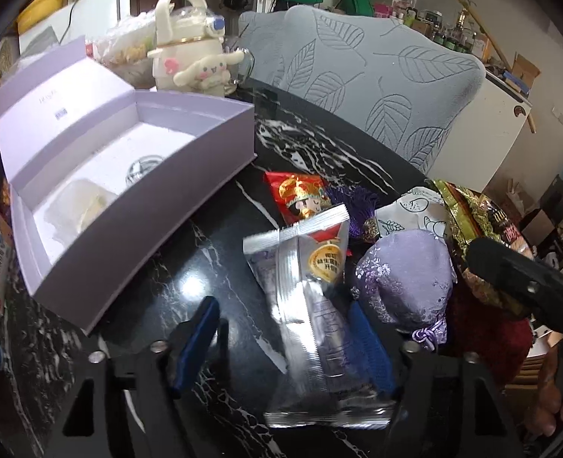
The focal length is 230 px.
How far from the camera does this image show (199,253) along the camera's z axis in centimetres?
15.4

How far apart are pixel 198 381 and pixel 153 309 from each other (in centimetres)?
5.4

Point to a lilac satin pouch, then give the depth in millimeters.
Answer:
(407, 277), 108 millimeters

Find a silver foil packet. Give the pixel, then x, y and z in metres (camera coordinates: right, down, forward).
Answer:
(313, 315), at (0.015, 0.040, 0.102)

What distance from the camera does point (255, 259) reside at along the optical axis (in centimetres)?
12.8

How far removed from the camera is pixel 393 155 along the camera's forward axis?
266 millimetres

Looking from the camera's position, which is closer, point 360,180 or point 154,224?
point 154,224

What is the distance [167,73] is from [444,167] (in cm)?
159.1

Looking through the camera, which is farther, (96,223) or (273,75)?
(273,75)

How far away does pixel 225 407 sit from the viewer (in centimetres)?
9.4

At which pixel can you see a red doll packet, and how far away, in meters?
[301, 196], 0.150 meters

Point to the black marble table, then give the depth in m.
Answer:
(313, 143), 0.256 m

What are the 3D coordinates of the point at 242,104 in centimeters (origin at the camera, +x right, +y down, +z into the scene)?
(-3.5, -11.4, 18.7)

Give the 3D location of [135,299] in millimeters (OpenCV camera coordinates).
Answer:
(-98, 46, 127)

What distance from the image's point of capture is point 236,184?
200mm

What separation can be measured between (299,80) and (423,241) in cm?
46.2

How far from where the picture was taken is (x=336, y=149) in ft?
0.829

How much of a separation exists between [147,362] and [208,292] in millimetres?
77

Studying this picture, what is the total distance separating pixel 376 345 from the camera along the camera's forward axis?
0.076 metres

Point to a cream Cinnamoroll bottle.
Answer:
(189, 48)

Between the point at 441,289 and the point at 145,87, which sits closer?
the point at 441,289

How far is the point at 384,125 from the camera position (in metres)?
0.345

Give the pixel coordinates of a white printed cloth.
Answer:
[415, 211]
